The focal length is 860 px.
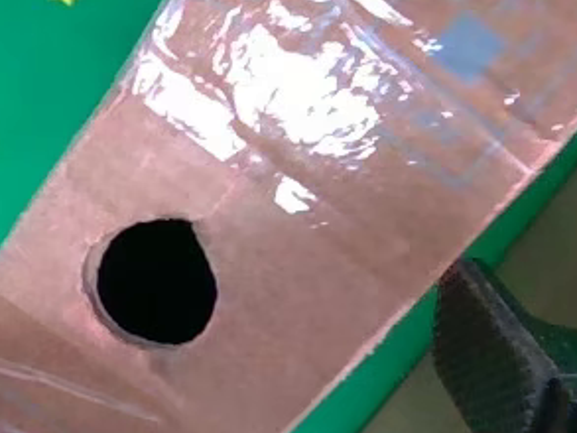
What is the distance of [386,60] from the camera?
0.110m

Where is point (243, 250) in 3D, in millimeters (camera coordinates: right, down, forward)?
(-6, 5, 114)

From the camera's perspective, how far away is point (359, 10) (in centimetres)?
10.8

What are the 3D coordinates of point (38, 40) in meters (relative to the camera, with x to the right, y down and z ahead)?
(-0.102, -0.073, 0.342)

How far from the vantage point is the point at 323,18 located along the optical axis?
4.22 inches

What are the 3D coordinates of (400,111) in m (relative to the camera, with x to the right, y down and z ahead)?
(0.013, -0.013, 0.112)

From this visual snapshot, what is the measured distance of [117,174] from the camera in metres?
0.107

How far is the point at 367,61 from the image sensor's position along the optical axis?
0.110 m

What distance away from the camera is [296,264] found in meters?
0.116

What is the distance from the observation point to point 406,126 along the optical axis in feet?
0.370

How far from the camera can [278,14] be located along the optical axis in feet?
0.347

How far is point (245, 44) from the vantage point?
0.106 m
